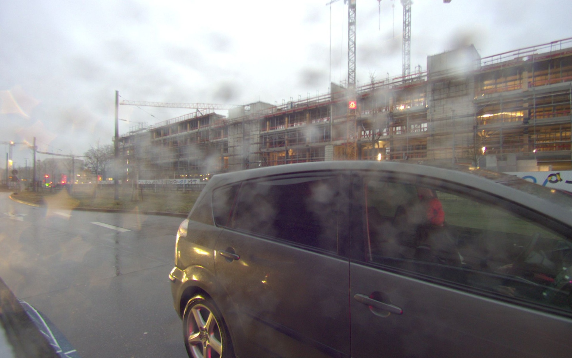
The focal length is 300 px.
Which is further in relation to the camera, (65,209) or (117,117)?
(117,117)

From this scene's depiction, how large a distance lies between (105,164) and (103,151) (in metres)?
1.40

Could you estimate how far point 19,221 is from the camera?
11.6 meters

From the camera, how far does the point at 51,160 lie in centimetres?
4374

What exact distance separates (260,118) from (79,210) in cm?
5174

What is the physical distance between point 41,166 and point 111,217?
51.2m

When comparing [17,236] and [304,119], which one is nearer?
[17,236]

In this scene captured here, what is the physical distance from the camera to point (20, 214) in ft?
46.3

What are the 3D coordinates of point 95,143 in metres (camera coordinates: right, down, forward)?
(-18.90, -3.44, 30.13)

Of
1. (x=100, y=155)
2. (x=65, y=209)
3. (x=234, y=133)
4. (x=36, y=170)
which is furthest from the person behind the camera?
(x=234, y=133)

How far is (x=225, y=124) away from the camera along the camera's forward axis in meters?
73.9

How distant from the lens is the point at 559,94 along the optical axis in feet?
114

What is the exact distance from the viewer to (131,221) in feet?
35.6

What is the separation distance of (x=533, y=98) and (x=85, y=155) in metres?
51.2

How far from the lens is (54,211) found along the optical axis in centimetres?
1583

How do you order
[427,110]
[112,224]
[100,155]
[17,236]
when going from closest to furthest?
[17,236] → [112,224] → [100,155] → [427,110]

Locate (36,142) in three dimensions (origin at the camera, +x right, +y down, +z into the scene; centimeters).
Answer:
(-4469, -621, 5414)

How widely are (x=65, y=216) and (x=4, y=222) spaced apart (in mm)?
2155

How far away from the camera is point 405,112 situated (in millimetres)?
44577

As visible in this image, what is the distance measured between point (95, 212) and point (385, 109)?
1394cm

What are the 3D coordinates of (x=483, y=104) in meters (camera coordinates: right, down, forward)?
(24.72, -8.72, 36.39)

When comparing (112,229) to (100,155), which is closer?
(112,229)

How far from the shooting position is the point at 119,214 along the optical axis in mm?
13863
